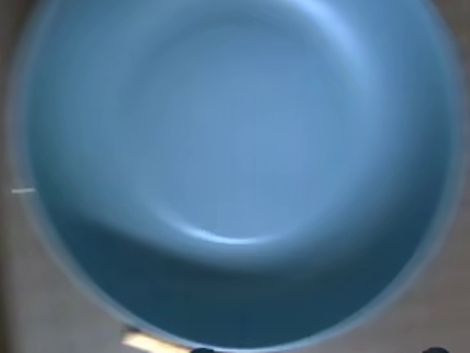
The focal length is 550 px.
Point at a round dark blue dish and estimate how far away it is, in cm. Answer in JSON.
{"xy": [240, 99], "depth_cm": 28.7}
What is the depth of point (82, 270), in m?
0.220
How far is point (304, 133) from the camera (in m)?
0.299
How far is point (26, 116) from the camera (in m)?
0.213
